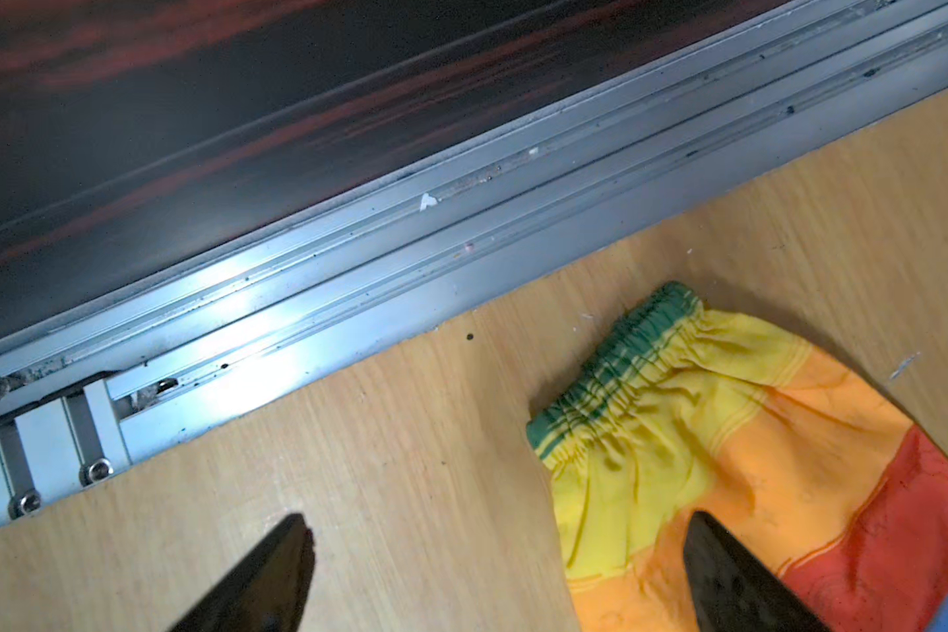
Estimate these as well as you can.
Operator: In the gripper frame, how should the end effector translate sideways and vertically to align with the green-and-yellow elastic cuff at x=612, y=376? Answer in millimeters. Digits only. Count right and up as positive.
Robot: 58, -33
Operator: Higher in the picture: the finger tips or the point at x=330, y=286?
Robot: the point at x=330, y=286
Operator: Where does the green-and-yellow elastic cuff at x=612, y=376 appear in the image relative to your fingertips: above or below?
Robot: above
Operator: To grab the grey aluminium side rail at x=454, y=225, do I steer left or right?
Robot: left
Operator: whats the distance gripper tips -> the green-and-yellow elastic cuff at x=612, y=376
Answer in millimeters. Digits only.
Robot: 112
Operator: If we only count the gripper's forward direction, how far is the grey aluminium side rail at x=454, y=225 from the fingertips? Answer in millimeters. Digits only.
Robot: 138
